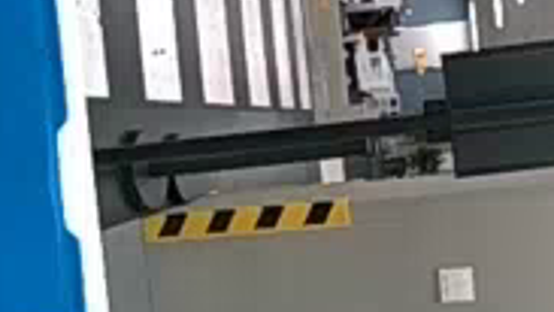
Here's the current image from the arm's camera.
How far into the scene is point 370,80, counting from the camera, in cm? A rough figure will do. Approximately 962 centimeters.
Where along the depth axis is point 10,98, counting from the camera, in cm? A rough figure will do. I'd estimate 51 centimeters.
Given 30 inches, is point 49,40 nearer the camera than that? yes
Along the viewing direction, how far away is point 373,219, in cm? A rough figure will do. About 244 centimeters from the camera.
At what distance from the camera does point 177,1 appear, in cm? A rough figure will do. I'd estimate 318 centimeters.
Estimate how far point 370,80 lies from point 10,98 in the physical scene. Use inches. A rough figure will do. About 367 inches apart.
